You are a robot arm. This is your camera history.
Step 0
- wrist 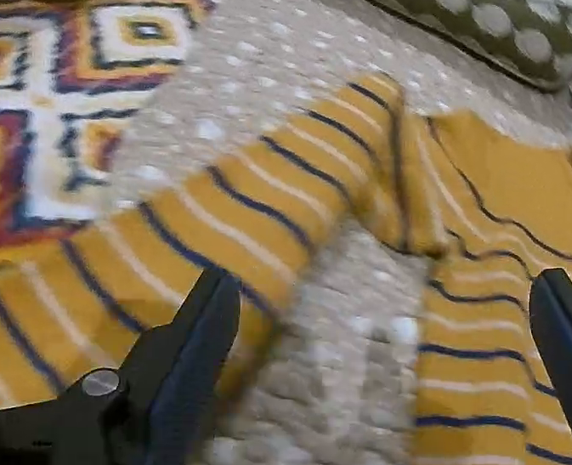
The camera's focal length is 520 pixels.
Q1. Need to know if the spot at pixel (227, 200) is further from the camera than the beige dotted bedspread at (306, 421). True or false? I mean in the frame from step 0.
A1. true

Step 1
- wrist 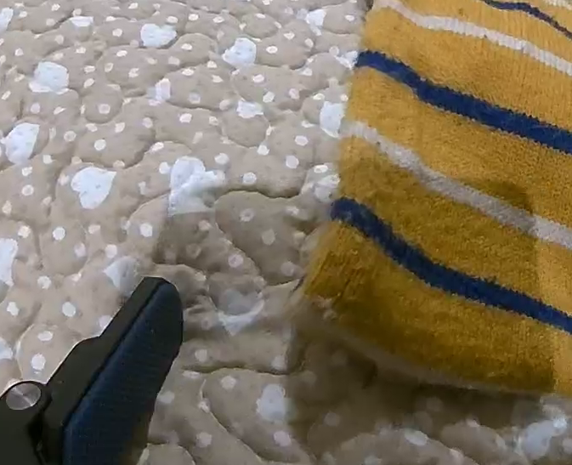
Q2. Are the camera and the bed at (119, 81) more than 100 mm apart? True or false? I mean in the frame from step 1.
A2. true

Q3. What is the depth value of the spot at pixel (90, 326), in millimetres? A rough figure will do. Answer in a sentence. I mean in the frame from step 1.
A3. The distance between the lens and the spot at pixel (90, 326) is 112 mm.

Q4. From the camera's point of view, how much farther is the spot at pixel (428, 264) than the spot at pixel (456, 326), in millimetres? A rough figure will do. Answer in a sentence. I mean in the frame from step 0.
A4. The extra depth of the spot at pixel (428, 264) over the spot at pixel (456, 326) is 40 mm.

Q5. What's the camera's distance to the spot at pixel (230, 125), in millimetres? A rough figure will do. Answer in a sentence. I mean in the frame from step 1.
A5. Measured from the camera, the spot at pixel (230, 125) is 147 mm away.

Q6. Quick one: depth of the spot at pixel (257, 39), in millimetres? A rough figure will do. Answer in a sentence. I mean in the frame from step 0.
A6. Relative to the camera, the spot at pixel (257, 39) sits at a depth of 412 mm.

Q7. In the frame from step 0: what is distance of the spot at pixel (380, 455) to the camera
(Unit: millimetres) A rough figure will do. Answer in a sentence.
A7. The depth at the spot at pixel (380, 455) is 213 mm.

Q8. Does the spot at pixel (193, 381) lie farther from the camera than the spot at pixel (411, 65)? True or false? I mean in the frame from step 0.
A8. false

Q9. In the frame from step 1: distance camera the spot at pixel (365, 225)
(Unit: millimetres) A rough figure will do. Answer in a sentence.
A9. Seen from the camera, the spot at pixel (365, 225) lies at a depth of 103 mm.

